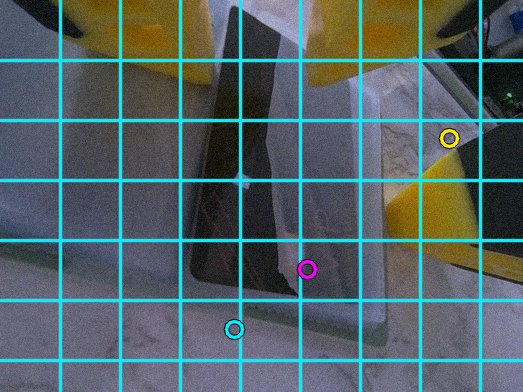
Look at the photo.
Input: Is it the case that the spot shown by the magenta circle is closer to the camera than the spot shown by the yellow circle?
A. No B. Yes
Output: B
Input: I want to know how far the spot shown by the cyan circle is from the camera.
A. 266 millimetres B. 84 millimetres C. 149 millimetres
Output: B
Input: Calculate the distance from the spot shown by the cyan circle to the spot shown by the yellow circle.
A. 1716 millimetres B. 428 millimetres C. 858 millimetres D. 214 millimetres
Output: D
